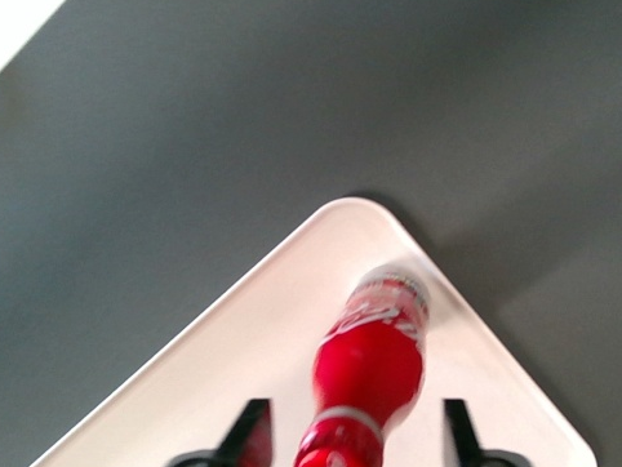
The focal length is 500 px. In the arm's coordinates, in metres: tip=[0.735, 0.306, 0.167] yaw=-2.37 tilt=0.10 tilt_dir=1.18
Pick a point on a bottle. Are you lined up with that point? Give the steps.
Bottle: pixel (369, 374)
Spot straight below the gripper: (350, 421)
Offset right in the image ≈ 0.001 m
Offset up in the image ≈ 0.001 m
Image right, in the arm's axes = (cos(yaw), sin(yaw)) = (cos(-2.37), sin(-2.37)) = (-0.717, -0.697)
Image up, in the arm's axes = (-sin(yaw), cos(yaw)) = (0.697, -0.717)
Move = offset right · image right + offset up · image up = 0.001 · (-0.717, -0.697) + 0.001 · (0.697, -0.717) = (0.000, -0.001) m
Target = tip + move = (0.735, 0.306) + (0.000, -0.001) = (0.735, 0.305) m
Distance to move = √(0.000² + (-0.001)²) = 0.001 m
Lined up (within 0.02 m)? 0.001 < 0.02, so yes
